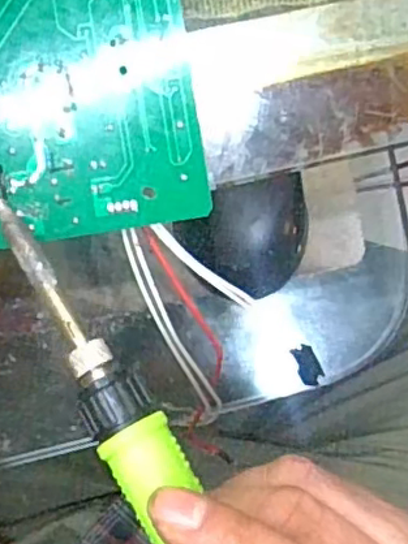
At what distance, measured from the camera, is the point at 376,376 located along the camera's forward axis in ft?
1.730

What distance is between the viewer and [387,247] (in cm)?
40.1

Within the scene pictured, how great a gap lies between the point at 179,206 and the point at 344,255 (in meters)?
0.178

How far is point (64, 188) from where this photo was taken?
23.4cm

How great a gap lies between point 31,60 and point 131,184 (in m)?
0.051

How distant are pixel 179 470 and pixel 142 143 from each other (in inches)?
4.00

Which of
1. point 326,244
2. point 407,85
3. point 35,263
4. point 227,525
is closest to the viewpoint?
point 227,525

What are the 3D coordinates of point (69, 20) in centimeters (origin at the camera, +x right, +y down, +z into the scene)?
(-4.2, -8.0, 22.9)

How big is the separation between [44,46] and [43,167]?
0.038 metres

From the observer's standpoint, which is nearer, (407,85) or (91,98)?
(91,98)

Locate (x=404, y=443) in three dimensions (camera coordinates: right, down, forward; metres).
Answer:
(0.141, 0.120, 0.513)

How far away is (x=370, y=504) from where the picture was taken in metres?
0.231

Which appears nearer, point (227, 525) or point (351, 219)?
point (227, 525)

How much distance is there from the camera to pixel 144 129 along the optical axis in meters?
0.231

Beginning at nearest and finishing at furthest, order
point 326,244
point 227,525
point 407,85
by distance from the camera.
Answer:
point 227,525 → point 407,85 → point 326,244

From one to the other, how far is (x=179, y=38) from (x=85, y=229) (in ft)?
0.221

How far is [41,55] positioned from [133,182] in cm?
5.0

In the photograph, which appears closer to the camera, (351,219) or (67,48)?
(67,48)

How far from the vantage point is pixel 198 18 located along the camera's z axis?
259mm

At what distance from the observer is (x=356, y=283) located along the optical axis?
0.406 meters

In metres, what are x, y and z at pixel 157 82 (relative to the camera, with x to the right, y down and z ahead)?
(-0.015, -0.060, 0.230)

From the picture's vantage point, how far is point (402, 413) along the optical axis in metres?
0.519

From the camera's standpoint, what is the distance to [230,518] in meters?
0.187
